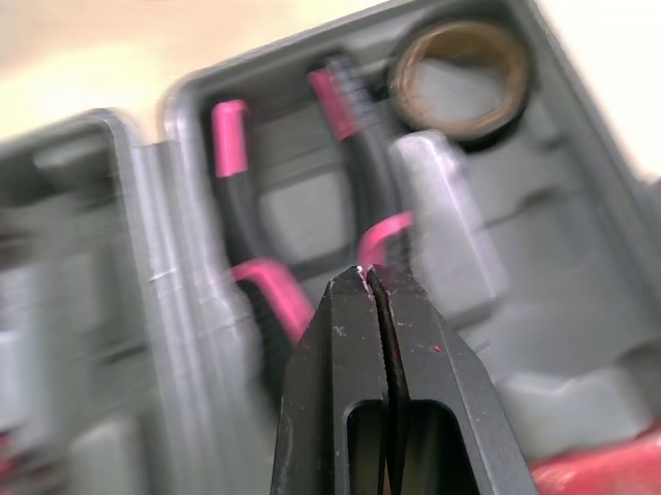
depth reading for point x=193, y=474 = 106 mm.
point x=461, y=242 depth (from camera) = 112 mm.
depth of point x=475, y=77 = 128 mm.
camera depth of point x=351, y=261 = 123 mm.
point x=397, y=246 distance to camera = 113 mm.
